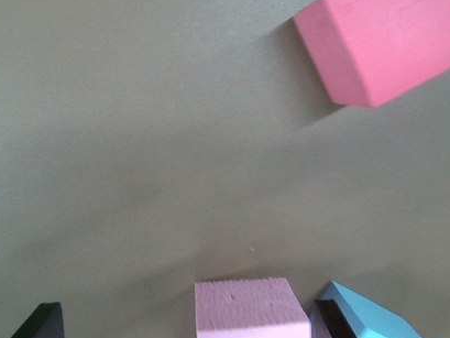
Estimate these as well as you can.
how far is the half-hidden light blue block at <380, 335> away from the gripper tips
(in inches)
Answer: 5.0 inches
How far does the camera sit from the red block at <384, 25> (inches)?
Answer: 8.0 inches
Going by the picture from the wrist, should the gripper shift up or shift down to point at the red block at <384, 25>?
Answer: Up
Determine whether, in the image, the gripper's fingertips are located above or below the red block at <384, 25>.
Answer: Below
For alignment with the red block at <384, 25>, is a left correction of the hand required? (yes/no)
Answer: No
